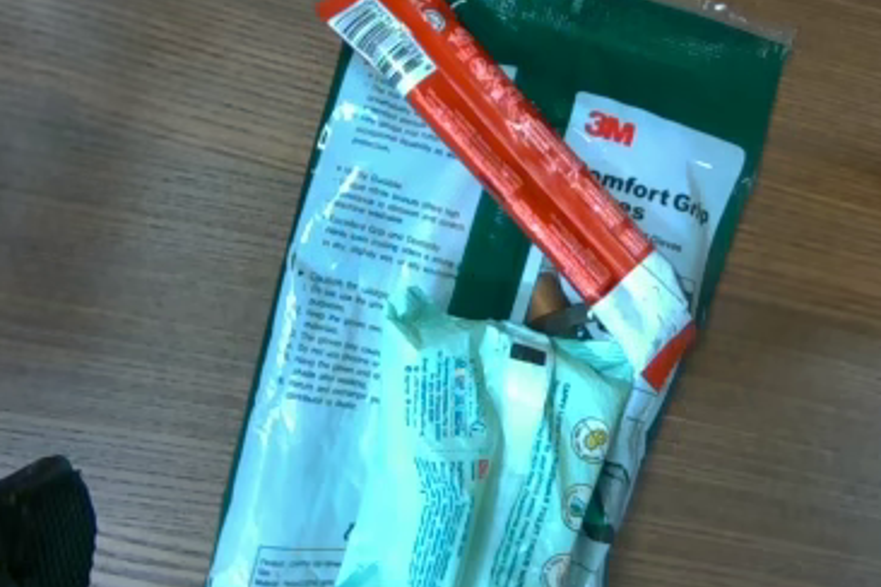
whats the distance to the green packet located at (646, 70) from the gripper fingers
Answer:
18.6 cm
